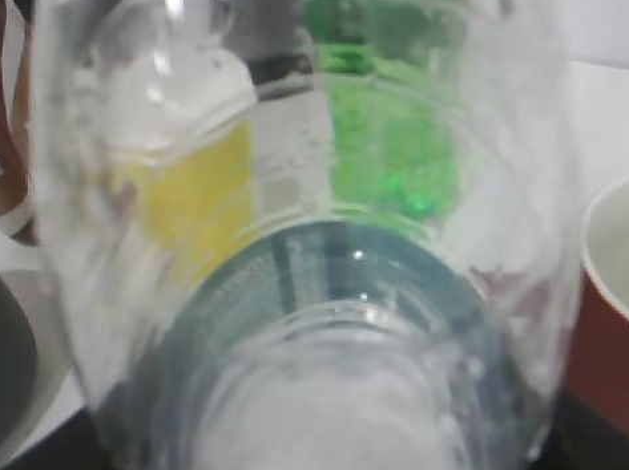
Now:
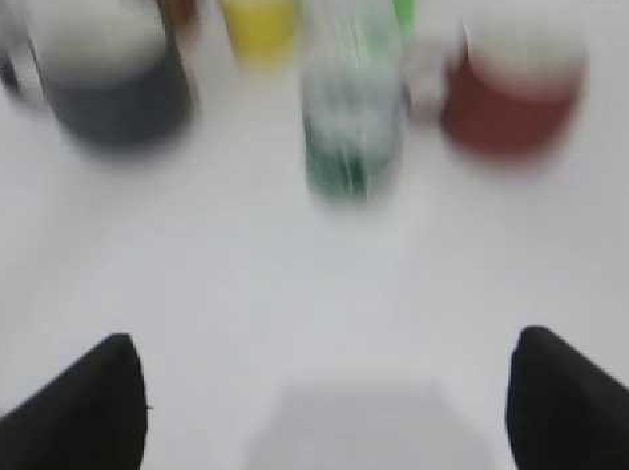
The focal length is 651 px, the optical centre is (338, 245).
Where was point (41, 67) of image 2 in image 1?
out of view
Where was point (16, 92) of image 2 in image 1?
out of view
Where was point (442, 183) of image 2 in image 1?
out of view
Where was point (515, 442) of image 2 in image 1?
on the gripper
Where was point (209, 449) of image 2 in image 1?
out of view
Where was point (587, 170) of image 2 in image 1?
out of view
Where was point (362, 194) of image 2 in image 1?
out of view
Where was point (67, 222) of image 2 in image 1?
out of view
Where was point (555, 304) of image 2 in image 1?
out of view
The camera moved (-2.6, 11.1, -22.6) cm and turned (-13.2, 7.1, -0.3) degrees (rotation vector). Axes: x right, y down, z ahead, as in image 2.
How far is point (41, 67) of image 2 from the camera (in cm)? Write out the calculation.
In image 1: out of view, so can't triangulate
Depth ≈ 36.2 cm
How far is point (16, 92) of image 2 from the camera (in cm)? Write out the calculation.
In image 1: out of view, so can't triangulate
Depth ≈ 42.9 cm
